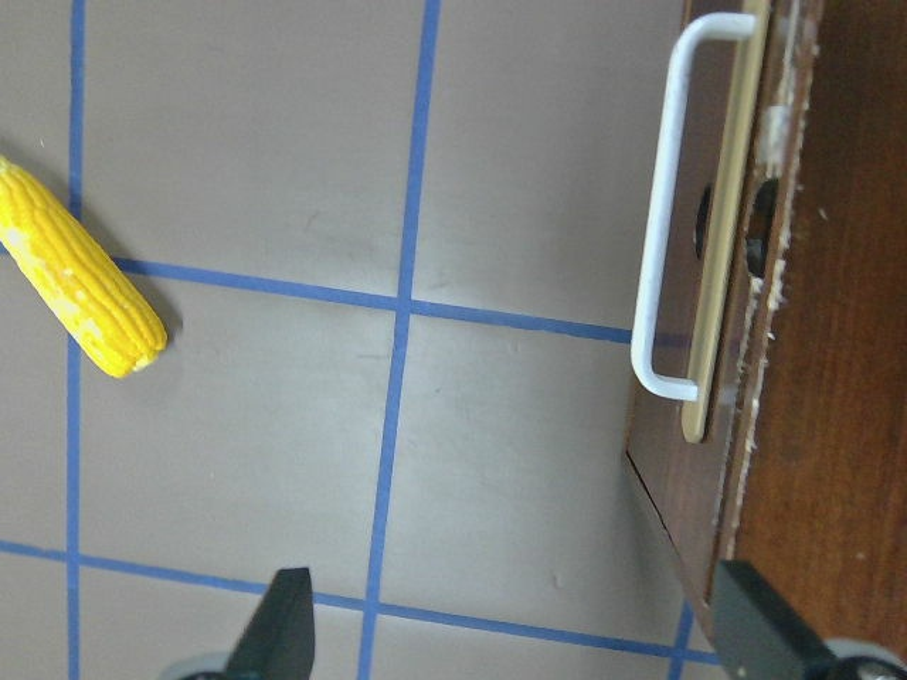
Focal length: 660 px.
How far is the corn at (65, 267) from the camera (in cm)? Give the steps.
Actual size: about 4.8 cm
Opposite edges: (37, 290), (95, 243)
Size in the image = sqrt((95 - 37)^2 + (290 - 243)^2) = 75 px
Depth = focal length * actual size / size in the image = 660 * 4.8 / 75 = 42.2 cm
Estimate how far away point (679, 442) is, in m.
0.34
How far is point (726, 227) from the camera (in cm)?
28.5
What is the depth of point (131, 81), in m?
0.45
